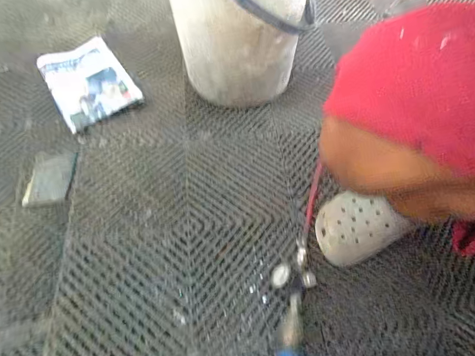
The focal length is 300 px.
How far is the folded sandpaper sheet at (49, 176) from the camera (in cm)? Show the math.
Opposite edges: (22, 205), (76, 153)
Actual size ≈ 14.8 cm
Apparent size = √((76 − 22)² + (205 − 153)²) = 75 px
Depth = focal length × actual size ÷ apparent size = 300 × 14.8 ÷ 75 = 59.2 cm
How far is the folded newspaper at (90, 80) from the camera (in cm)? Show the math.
Opposite edges: (43, 54), (81, 132)
Actual size ≈ 20.5 cm
Apparent size = √((81 − 43)² + (132 − 54)²) = 87 px
Depth = focal length × actual size ÷ apparent size = 300 × 20.5 ÷ 87 = 70.7 cm
